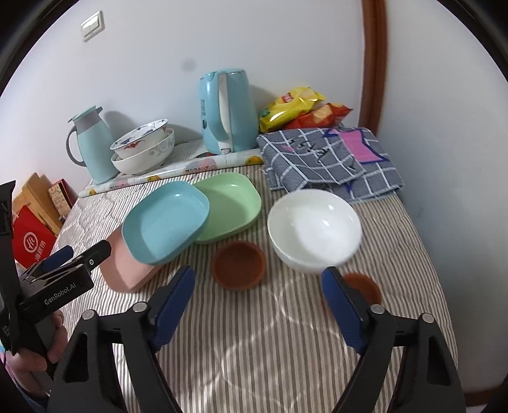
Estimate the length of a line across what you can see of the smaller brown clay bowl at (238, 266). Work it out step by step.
Real size ≈ 7.0 cm
Edge pixels: (211, 265), (265, 265)
Size in the image = 265 - 211 = 54 px
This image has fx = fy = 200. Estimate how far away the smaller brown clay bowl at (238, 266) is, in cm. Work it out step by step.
Depth = focal length · real size / size in the image = 200 · 7.0 / 54 = 25.9 cm
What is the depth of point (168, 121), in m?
0.500
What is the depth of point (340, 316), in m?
0.082
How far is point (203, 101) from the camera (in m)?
0.369
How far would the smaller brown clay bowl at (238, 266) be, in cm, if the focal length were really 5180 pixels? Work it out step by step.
Depth = focal length · real size / size in the image = 5180 · 7.0 / 54 = 671.5 cm
